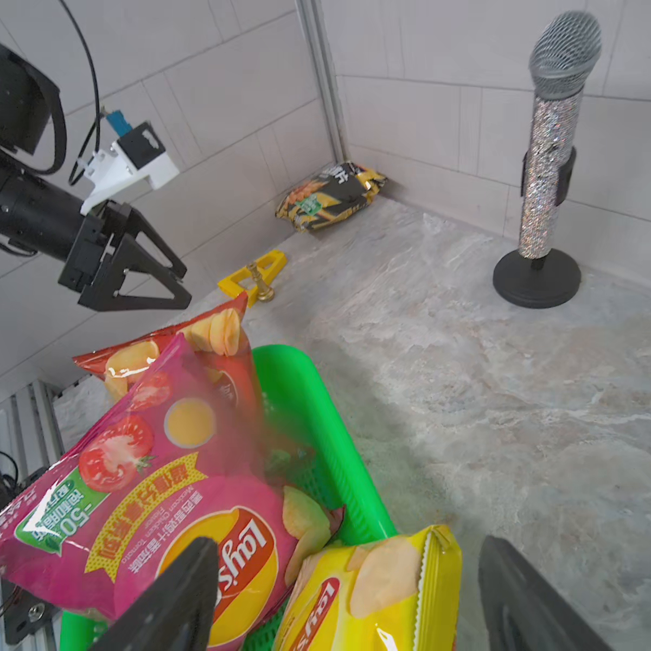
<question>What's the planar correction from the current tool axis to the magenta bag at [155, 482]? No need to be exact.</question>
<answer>Left 149 mm, down 124 mm.</answer>
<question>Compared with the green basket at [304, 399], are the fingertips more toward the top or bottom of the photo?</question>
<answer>Bottom.</answer>
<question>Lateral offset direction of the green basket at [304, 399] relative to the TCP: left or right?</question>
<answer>Left.</answer>
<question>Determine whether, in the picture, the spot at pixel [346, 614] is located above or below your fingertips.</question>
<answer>Below.</answer>
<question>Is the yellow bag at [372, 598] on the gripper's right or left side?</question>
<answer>Right.</answer>
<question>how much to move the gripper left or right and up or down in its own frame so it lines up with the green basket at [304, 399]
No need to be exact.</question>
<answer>Left 52 mm, down 144 mm.</answer>
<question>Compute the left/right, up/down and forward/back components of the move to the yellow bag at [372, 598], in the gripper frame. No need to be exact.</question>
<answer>Right 12 mm, down 111 mm, forward 55 mm.</answer>
